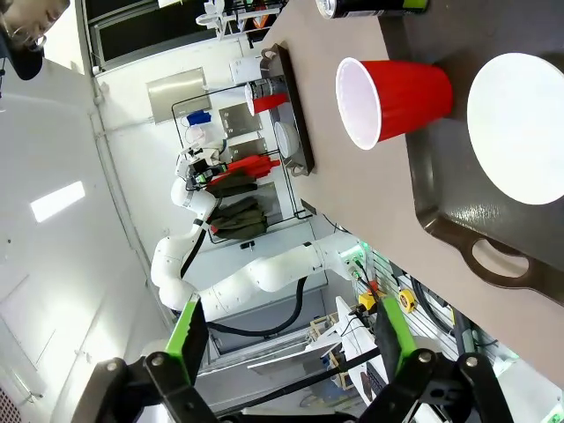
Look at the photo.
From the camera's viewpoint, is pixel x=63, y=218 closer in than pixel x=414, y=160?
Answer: Nope
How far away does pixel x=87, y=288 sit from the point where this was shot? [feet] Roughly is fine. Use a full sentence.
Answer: The scene depth at pixel x=87, y=288 is 8 ft.
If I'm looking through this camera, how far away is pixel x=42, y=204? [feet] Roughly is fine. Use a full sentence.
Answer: The camera sees pixel x=42, y=204 at a depth of 6 ft.
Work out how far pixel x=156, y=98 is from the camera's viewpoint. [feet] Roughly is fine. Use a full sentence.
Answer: Pixel x=156, y=98 sits 11 ft from the camera.
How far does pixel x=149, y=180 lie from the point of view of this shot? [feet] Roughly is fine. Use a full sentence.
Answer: Judging by eye, pixel x=149, y=180 is 12 ft from the camera.
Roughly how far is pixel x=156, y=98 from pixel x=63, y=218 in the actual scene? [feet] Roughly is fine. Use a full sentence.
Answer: In the real scene, pixel x=156, y=98 and pixel x=63, y=218 are separated by 6 ft, point to point.
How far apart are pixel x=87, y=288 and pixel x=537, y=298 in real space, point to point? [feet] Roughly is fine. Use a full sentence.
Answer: A string stretched from pixel x=87, y=288 to pixel x=537, y=298 would measure 10 ft.
